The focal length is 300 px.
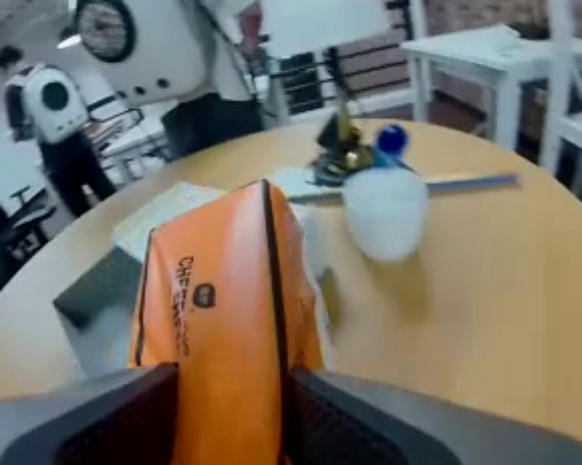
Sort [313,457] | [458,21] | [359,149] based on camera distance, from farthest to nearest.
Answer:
[458,21] → [359,149] → [313,457]

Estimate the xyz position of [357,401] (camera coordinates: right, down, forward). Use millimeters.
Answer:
(22, 52, 88)

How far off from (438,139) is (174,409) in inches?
21.33

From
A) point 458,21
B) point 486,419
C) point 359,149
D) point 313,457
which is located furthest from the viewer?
point 458,21

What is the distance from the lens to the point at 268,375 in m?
0.106

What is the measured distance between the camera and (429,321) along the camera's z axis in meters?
0.253

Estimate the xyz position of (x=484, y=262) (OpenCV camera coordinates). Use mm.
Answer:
(191, 30, 281)

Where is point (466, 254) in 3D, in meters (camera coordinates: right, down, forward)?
(0.178, 0.022, 0.295)

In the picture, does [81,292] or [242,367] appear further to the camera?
[81,292]

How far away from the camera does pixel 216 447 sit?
0.102 metres

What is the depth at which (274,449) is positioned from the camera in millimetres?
101

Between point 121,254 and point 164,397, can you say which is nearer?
point 164,397

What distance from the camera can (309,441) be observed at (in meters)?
0.100

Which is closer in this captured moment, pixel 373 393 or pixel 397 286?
pixel 373 393

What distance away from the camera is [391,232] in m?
0.286

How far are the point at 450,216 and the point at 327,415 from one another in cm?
31.2

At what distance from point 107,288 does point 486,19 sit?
252.5 centimetres

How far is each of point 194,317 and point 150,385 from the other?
31 millimetres

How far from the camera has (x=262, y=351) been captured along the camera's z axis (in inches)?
4.28

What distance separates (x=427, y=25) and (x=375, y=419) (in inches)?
127.71

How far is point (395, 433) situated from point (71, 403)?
92mm

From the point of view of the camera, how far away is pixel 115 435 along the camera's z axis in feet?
0.237

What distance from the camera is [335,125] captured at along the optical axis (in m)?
0.450
